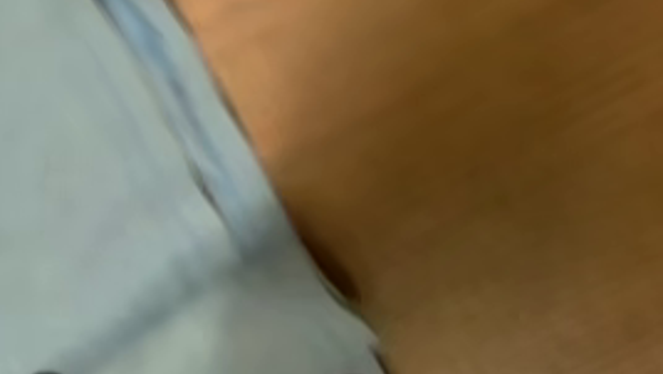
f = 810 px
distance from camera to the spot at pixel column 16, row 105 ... 20.8 centimeters.
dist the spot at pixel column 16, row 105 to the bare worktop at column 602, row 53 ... 15.3 centimeters.
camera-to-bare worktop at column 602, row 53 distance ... 21.2 centimeters.
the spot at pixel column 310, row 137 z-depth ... 21.3 centimeters.
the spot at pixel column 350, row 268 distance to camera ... 22.2 centimeters.
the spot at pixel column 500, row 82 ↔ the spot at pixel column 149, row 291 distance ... 10.8 centimeters.
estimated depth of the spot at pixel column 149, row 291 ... 22.1 centimeters.
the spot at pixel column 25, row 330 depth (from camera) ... 22.2 centimeters.
